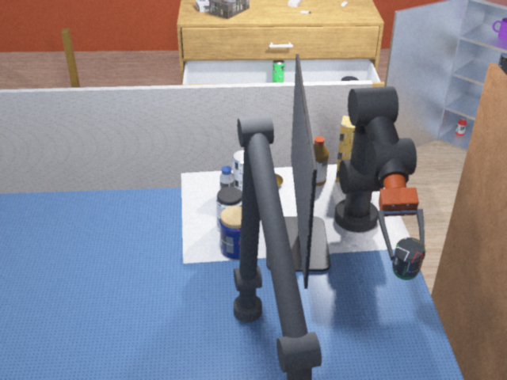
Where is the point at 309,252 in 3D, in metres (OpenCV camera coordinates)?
(0.122, 0.138, 1.362)

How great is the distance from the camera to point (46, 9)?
421.4cm

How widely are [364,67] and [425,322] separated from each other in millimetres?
1699

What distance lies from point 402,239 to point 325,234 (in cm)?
37.6

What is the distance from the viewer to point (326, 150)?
187.2 centimetres

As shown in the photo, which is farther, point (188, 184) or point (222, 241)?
point (188, 184)

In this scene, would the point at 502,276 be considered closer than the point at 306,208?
No

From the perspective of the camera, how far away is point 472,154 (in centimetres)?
187.2

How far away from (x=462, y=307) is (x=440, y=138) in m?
1.652

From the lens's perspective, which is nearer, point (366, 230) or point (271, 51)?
point (366, 230)

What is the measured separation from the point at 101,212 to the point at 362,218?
754mm

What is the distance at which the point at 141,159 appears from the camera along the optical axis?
2.251 meters

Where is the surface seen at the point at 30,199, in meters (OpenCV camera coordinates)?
(-0.668, 0.030, 1.863)

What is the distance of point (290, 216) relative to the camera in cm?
178.8

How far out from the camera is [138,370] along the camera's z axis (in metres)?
1.372

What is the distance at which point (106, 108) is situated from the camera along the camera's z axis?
83.38 inches

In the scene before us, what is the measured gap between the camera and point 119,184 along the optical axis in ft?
7.587
